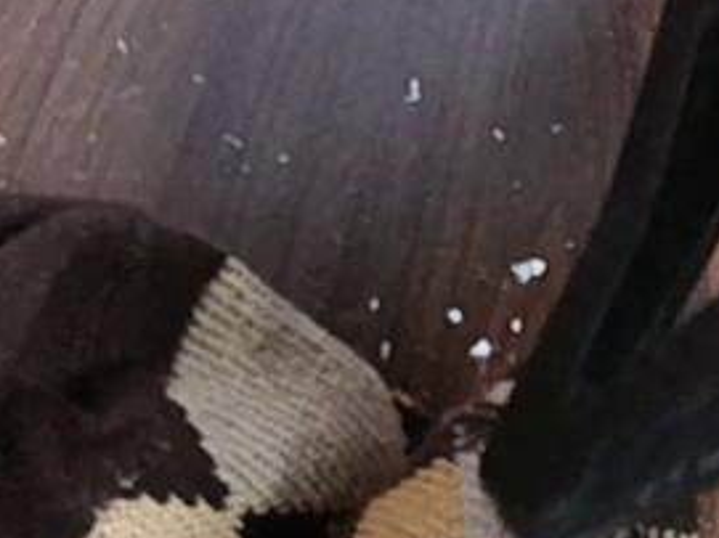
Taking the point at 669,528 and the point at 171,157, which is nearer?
the point at 669,528

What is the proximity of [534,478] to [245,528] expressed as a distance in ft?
0.116

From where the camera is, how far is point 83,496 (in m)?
0.090

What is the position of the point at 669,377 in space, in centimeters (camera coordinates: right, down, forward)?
(2.8, 1.0, 7.7)

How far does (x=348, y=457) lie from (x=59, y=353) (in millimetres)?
39

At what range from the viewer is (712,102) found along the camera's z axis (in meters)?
0.095

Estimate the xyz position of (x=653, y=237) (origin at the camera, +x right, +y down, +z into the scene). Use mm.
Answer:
(31, -4, 91)

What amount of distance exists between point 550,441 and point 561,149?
11.1cm

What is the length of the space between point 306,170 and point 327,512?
6.3 cm

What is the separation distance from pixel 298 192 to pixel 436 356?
3.6 centimetres

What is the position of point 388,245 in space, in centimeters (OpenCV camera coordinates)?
(0.5, -0.4, 15.2)

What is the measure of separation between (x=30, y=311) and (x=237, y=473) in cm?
3.1

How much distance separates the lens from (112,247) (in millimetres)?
107

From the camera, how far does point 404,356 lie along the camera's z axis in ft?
0.475

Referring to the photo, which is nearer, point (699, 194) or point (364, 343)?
point (699, 194)

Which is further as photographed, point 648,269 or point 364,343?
point 364,343

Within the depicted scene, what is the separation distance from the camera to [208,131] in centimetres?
14.4

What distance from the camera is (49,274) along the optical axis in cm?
10.2

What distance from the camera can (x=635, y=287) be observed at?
0.090m

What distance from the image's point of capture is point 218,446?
102 mm

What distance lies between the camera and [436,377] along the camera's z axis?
14.6cm
